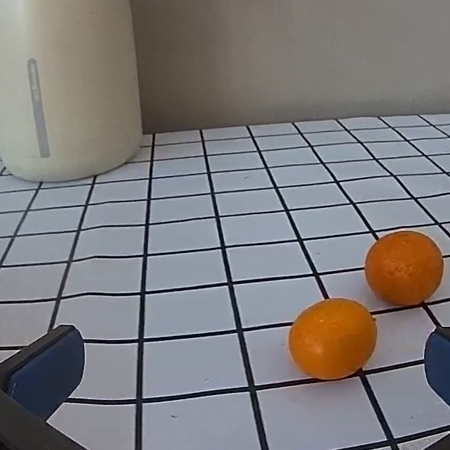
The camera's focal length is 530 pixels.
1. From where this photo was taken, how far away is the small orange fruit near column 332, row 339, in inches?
7.9 inches
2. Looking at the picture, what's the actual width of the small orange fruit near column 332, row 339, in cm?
3.6 centimetres
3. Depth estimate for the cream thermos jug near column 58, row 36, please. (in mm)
370 millimetres
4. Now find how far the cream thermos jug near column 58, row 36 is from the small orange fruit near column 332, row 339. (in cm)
30.7 centimetres
